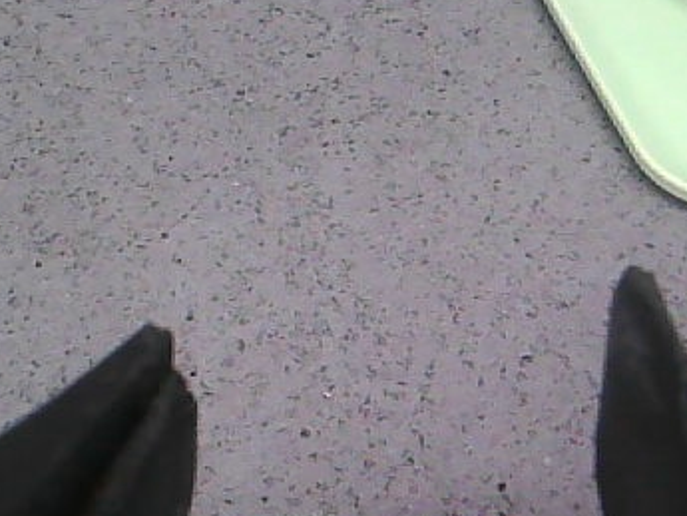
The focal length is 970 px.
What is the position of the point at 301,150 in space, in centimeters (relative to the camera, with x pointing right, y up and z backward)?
(-1.5, 3.9, -35.0)

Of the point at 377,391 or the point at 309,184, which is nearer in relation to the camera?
the point at 377,391

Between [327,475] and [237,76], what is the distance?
0.512 ft

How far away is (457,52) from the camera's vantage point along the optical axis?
37.1cm

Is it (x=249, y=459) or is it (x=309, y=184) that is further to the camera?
(x=309, y=184)

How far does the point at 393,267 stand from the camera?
1.063 feet

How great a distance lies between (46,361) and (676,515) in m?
0.249

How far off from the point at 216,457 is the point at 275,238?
7.6cm

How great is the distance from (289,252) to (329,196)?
0.084 ft

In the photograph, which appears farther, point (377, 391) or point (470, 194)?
point (470, 194)

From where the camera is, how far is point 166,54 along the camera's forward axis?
0.375 m

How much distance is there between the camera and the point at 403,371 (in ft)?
1.002

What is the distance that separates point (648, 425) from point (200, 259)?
0.239 m

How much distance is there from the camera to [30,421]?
0.304ft

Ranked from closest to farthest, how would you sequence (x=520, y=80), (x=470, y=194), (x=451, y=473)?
1. (x=451, y=473)
2. (x=470, y=194)
3. (x=520, y=80)

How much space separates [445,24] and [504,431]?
6.55 inches

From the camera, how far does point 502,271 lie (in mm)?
321

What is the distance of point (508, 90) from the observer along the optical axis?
1.182ft

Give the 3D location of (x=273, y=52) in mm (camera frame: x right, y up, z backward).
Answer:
(-27, 79, -374)

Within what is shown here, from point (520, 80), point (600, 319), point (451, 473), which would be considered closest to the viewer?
point (451, 473)

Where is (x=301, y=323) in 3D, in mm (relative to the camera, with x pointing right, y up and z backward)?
(-13, -21, -315)

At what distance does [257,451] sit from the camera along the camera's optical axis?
0.967ft

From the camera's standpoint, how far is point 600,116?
1.158 feet
